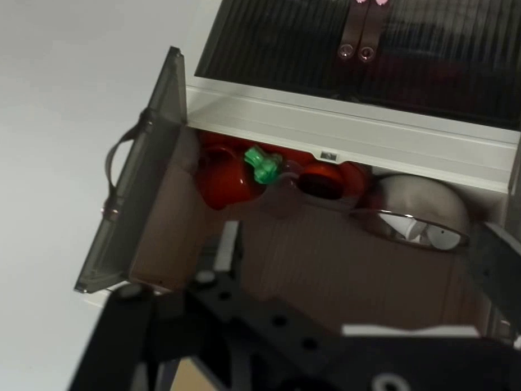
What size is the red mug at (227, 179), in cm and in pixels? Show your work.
Physical size ≈ 9.7 cm
Opposite edges: (210, 145), (238, 201)
Size in pixels = √((238 - 210)² + (201 - 145)²) = 63 px
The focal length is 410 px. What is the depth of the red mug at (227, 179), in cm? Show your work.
Depth = focal length · physical size / size in pixels = 410 · 9.7 / 63 = 63.1 cm
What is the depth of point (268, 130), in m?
0.48
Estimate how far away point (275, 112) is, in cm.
48.6
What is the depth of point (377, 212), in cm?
54.3
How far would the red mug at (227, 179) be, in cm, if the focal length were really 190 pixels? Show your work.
Depth = focal length · physical size / size in pixels = 190 · 9.7 / 63 = 29.3 cm
